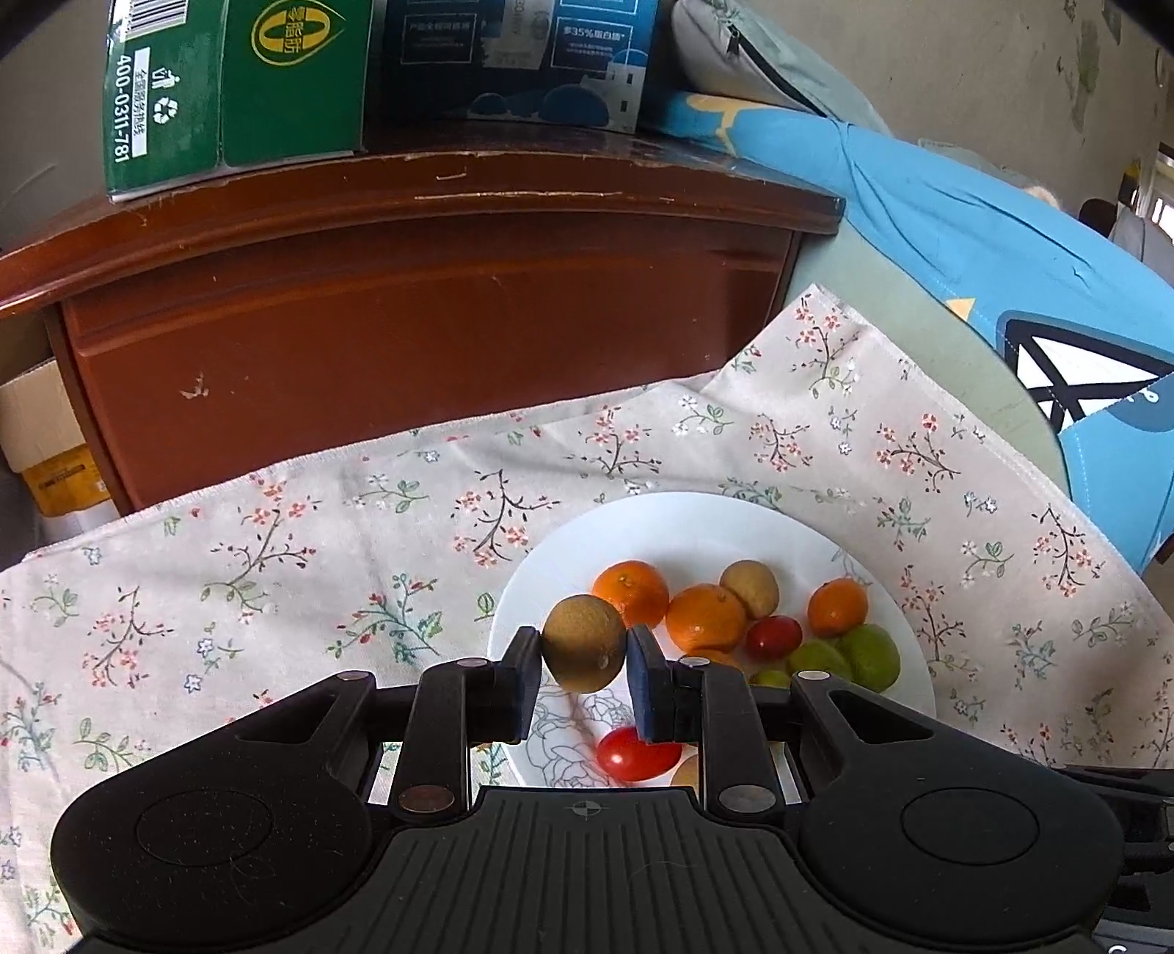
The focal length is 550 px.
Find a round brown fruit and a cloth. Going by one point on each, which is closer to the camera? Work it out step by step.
Round brown fruit: at (585, 627), depth ~ 15.2 cm
Cloth: at (376, 555), depth ~ 24.6 cm
Depths: 15.2 < 24.6
Answer: round brown fruit
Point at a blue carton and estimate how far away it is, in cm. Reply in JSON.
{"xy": [532, 61], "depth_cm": 34.8}
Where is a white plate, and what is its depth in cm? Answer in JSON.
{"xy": [690, 534], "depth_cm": 27.6}
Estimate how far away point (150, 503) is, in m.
0.23
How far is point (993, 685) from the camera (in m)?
0.23
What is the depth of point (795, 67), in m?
0.31
